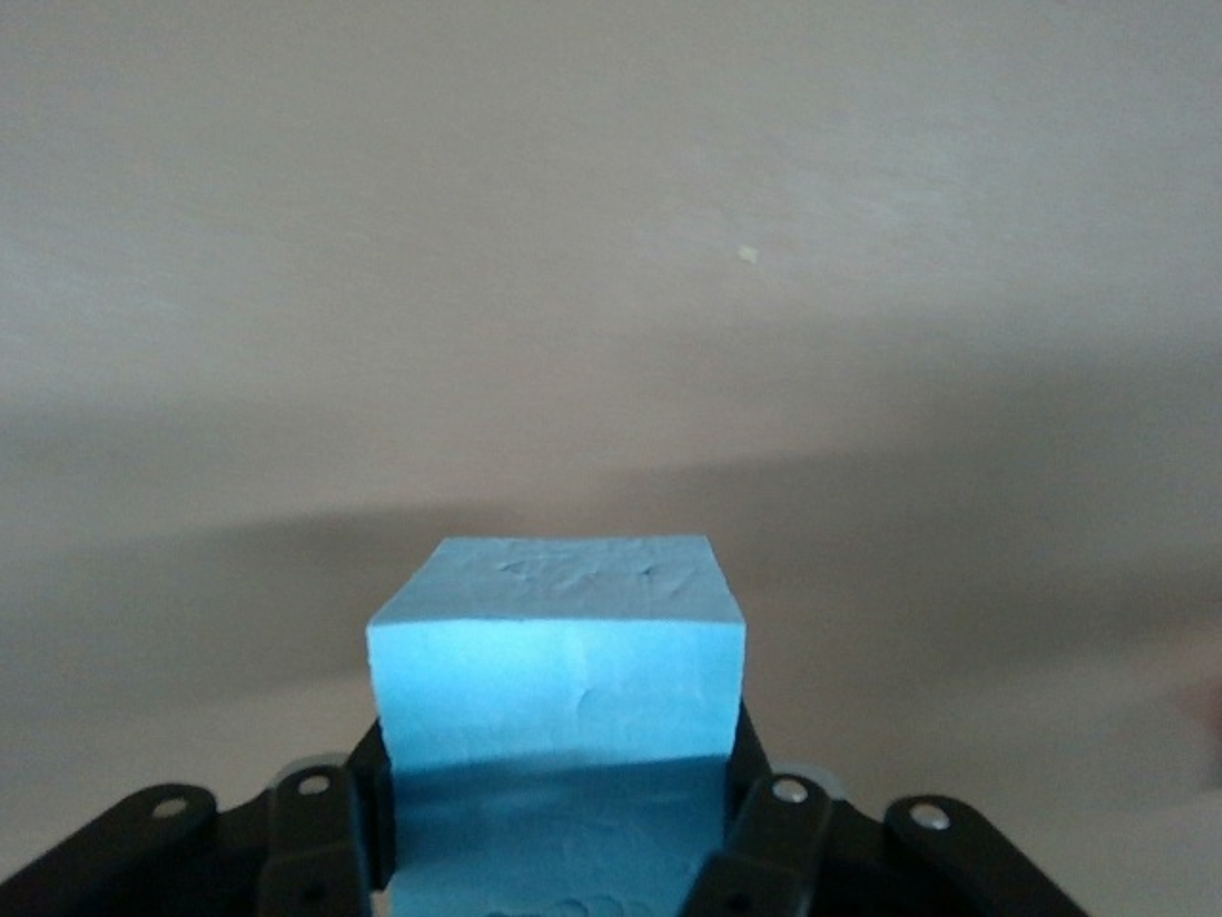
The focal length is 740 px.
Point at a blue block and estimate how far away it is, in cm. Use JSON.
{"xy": [558, 679], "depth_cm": 12.2}
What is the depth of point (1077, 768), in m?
0.362
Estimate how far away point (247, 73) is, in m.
0.249
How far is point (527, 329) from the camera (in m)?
0.278
